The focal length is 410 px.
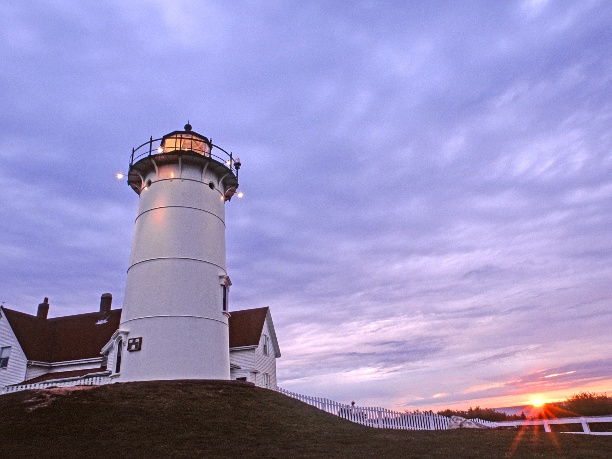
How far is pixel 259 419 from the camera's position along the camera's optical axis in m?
15.2

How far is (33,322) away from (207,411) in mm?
20759

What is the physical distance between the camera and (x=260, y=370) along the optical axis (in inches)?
1045

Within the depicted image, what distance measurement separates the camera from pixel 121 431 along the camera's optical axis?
12622 mm

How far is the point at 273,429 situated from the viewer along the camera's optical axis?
13987mm

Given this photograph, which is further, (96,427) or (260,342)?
(260,342)

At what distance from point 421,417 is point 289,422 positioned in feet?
25.1

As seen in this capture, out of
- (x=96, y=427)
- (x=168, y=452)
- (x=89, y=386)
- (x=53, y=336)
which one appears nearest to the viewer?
(x=168, y=452)

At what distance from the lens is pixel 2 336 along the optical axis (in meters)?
27.6

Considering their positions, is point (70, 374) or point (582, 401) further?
point (70, 374)

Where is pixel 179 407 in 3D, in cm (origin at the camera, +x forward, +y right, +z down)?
(1556, -472, 666)

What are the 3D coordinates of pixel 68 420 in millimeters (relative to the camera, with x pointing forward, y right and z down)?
(13635, -7704, 6194)

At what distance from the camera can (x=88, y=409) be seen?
14.9 meters

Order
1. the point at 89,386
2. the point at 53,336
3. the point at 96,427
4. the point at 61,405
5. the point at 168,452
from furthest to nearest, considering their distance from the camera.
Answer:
1. the point at 53,336
2. the point at 89,386
3. the point at 61,405
4. the point at 96,427
5. the point at 168,452

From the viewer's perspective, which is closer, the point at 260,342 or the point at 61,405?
the point at 61,405

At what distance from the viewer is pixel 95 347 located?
27.5 metres

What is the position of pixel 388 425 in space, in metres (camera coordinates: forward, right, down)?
(18.22, 3.68, 8.73)

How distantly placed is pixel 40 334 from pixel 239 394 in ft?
60.2

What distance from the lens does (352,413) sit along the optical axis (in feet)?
60.9

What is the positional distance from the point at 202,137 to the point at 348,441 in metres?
19.6

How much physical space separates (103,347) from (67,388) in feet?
30.7

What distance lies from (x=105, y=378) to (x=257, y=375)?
28.4ft

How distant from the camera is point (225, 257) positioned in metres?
25.1
